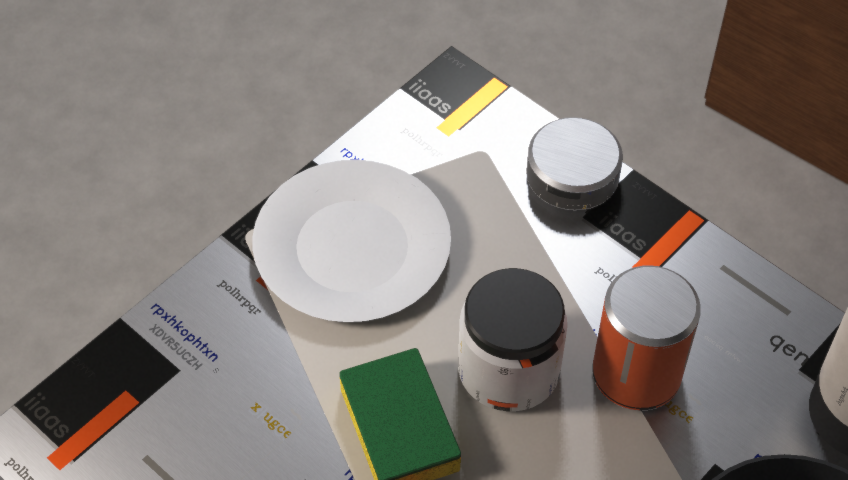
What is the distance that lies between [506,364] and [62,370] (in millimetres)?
374

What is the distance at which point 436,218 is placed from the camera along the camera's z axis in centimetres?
131.7

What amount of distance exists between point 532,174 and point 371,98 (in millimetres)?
1281

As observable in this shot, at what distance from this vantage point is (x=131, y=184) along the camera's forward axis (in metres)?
2.479

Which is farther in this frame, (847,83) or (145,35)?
(145,35)

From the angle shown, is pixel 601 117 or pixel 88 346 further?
pixel 601 117

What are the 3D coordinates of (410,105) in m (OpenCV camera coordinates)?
(-0.013, -0.127, 1.410)

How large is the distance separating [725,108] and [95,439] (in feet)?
5.235

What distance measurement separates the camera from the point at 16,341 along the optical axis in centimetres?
230.5

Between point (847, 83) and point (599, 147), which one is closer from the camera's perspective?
point (599, 147)

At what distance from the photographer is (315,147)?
8.281 feet

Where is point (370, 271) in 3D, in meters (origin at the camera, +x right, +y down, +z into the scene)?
(-0.046, 0.027, 1.297)

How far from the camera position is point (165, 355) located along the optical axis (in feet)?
4.112

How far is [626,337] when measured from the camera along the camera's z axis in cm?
114.0

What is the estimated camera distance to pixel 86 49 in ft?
8.695

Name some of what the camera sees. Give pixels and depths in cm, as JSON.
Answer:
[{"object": "jar", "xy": [511, 339], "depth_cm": 115.2}, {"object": "can", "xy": [645, 337], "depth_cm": 113.5}]

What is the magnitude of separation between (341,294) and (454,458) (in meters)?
0.192

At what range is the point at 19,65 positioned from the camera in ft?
8.624
